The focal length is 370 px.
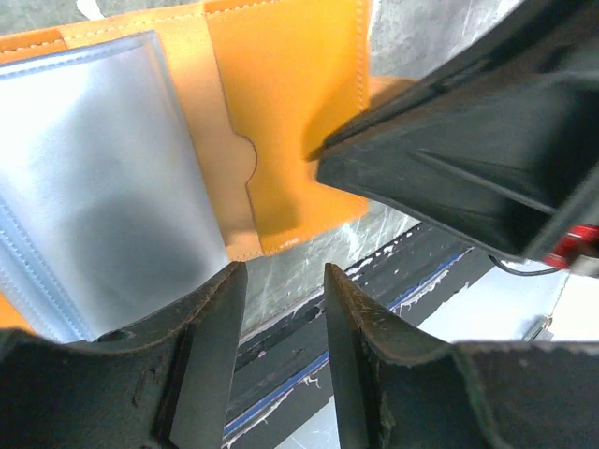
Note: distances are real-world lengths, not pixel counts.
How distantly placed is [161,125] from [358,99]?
8.0cm

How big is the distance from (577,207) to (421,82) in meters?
0.064

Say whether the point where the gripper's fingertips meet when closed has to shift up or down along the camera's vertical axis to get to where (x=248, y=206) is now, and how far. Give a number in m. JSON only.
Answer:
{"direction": "up", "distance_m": 0.028}

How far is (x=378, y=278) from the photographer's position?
0.262 meters

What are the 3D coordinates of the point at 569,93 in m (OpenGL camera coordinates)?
(0.073, 0.036, -0.098)

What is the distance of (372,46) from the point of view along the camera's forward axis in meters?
0.173

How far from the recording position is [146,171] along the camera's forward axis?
114mm

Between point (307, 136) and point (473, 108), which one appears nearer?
point (473, 108)

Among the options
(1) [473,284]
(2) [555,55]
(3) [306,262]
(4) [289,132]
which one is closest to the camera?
(2) [555,55]

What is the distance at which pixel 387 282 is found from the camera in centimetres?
27.2

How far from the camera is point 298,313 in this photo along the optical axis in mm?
221

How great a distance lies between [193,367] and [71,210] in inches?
2.43

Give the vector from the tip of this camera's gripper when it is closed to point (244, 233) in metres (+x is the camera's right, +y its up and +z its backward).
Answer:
(-0.025, 0.016, -0.014)

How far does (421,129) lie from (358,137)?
2.4cm

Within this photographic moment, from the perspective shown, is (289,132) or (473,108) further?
(289,132)

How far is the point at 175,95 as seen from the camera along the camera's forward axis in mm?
119

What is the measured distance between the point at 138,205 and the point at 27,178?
3.0 centimetres

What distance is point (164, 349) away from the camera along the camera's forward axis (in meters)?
0.065

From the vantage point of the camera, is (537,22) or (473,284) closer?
(537,22)

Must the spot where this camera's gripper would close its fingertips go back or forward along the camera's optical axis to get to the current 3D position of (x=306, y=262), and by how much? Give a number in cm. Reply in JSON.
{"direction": "forward", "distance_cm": 5.9}

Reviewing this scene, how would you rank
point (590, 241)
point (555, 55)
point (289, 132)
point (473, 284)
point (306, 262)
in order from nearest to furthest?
point (555, 55) → point (590, 241) → point (289, 132) → point (306, 262) → point (473, 284)

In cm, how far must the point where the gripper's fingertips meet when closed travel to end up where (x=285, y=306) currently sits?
7.0

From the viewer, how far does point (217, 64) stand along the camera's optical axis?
0.404 ft

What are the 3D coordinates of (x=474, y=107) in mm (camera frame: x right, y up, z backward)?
(50, 35, -105)

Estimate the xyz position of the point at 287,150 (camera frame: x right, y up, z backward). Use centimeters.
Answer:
(-0.4, 3.2, -15.1)

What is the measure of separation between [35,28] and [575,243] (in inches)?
6.83

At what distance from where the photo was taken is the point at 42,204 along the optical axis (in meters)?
0.099
